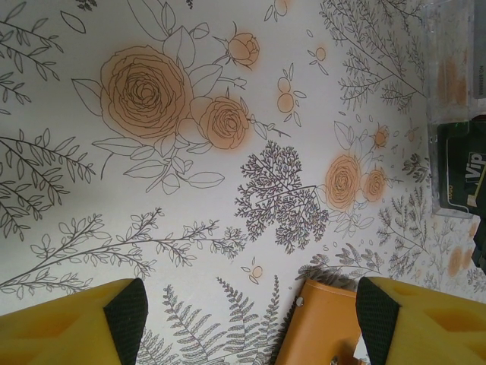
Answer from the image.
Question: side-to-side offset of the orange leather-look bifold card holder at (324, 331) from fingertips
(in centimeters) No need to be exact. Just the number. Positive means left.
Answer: -5

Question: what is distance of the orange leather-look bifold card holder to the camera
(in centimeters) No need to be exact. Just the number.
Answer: 20

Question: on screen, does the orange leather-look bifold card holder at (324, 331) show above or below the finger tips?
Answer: below

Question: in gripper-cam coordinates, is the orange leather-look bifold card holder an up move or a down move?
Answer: down

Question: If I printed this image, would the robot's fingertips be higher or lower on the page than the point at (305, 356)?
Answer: higher

